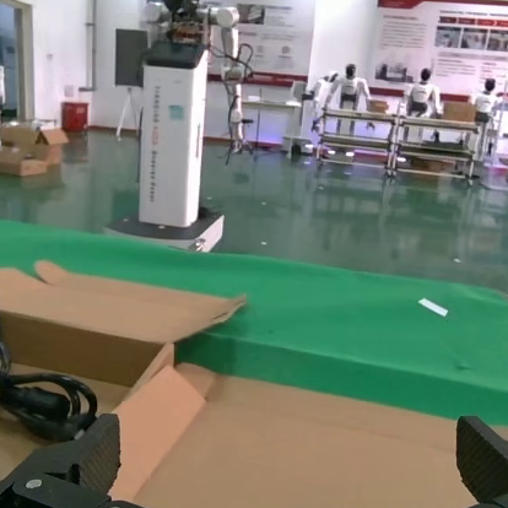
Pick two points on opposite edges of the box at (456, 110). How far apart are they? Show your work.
Physical span ≈ 33.1 cm
Edges: (445, 109), (474, 113)
Span in the image = √((474 − 445)² + (113 − 109)²) = 29 px
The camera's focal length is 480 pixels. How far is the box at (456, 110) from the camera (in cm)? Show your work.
Depth = focal length × physical span / span in the image = 480 × 33.1 / 29 = 547.9 cm
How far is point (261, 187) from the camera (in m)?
4.872
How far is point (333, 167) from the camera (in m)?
5.950
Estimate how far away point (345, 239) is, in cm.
353.8
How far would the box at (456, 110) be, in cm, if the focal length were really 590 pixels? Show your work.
Depth = focal length × physical span / span in the image = 590 × 33.1 / 29 = 673.4 cm
